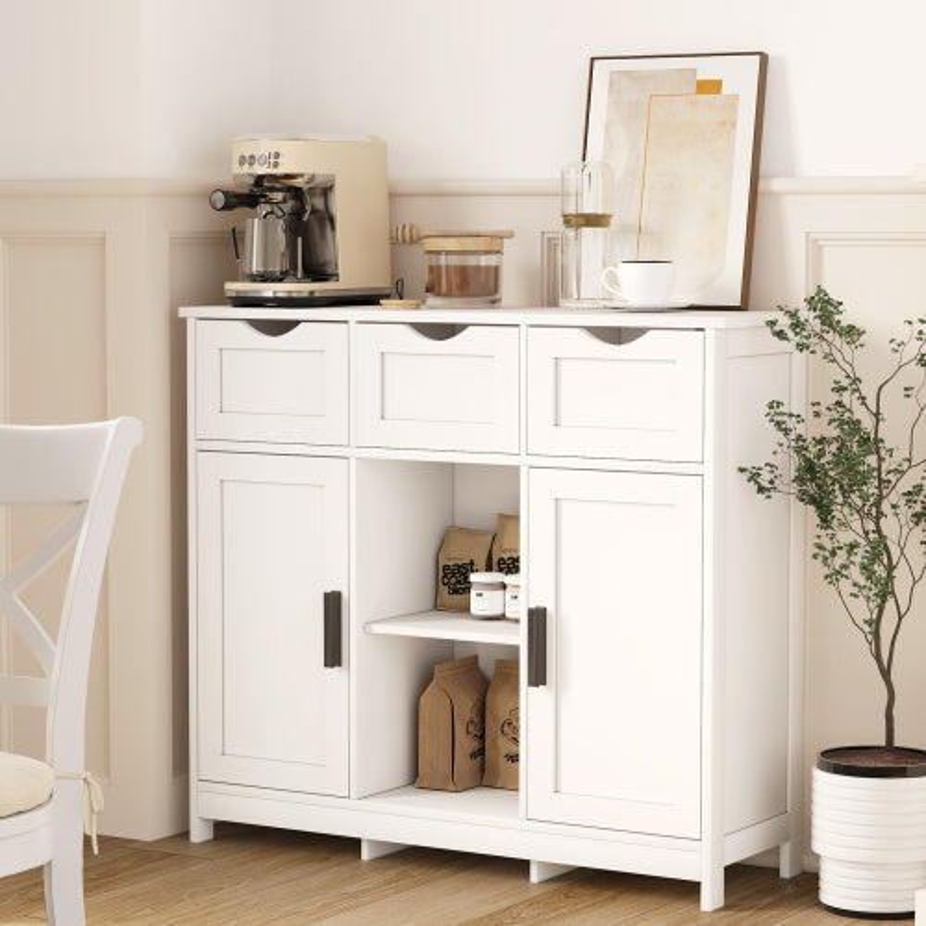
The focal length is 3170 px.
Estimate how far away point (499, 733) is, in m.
6.155
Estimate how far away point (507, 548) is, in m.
6.130
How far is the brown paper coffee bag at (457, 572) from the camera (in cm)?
623.4
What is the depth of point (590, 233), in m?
5.935
